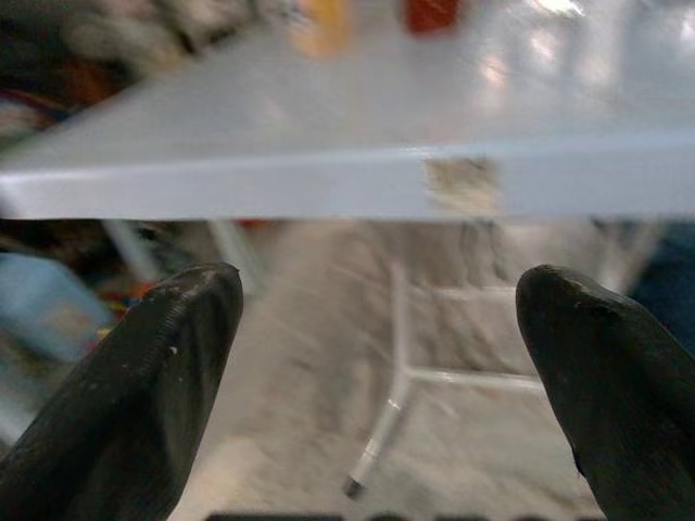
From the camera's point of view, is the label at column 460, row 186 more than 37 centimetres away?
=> no
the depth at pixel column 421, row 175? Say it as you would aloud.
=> twenty centimetres
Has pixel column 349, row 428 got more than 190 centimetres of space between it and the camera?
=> no
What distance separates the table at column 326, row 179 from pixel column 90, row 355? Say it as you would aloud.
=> seventeen centimetres
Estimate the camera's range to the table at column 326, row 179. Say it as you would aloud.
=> twenty-two centimetres
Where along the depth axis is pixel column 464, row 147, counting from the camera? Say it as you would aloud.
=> nineteen centimetres
